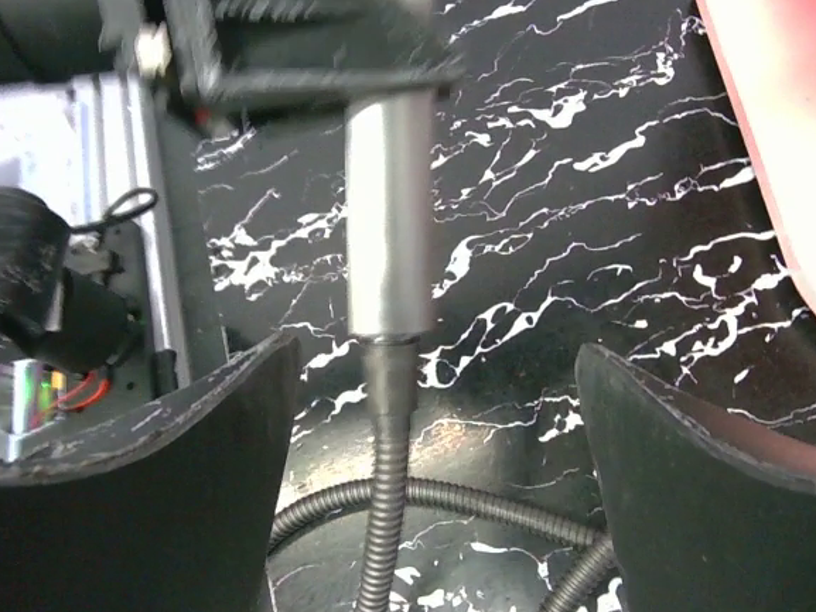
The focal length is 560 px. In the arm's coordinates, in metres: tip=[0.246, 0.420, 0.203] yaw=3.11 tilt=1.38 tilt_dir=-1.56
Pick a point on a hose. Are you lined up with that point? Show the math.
Hose: pixel (581, 580)
Spot straight below the gripper: (510, 473)
Error right in the picture ≈ 0.032 m
Error up in the picture ≈ -0.053 m
Picture right, in the arm's axes = (cos(yaw), sin(yaw)) = (cos(3.11), sin(3.11)) = (-1.000, 0.032)
Picture up, in the arm's axes = (-sin(yaw), cos(yaw)) = (-0.032, -1.000)
Move = error right · picture right + error up · picture up = 0.032 · (-1.000, 0.032) + (-0.053) · (-0.032, -1.000) = (-0.030, 0.054) m
Target = tip + move = (0.246, 0.420) + (-0.030, 0.054) = (0.216, 0.474) m
Distance to move = √((-0.030)² + 0.054²) = 0.062 m
Lined up (within 0.02 m)? 0.062 ≥ 0.02, so no
